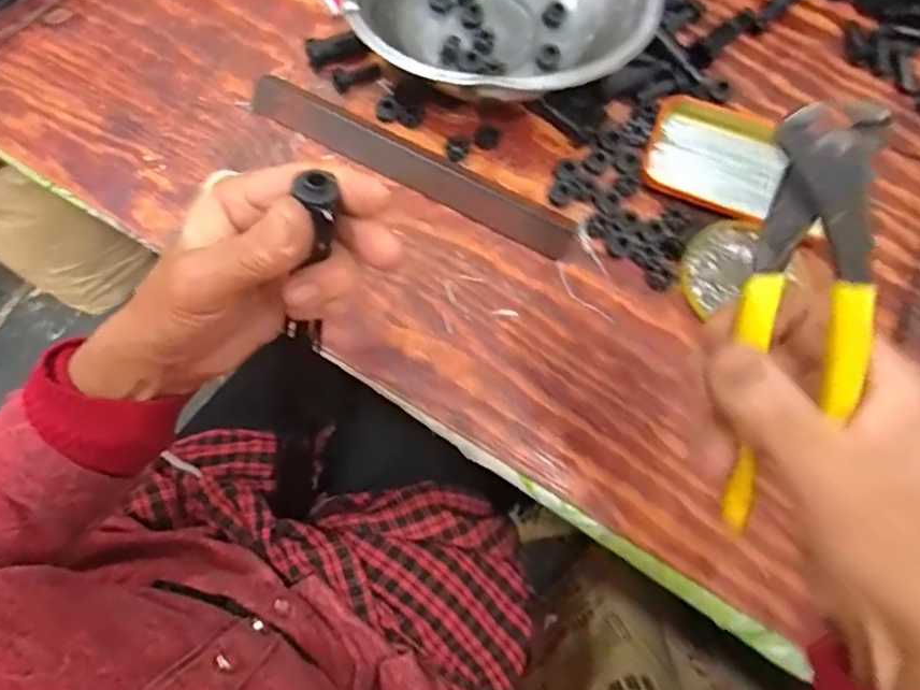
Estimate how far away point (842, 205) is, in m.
0.213
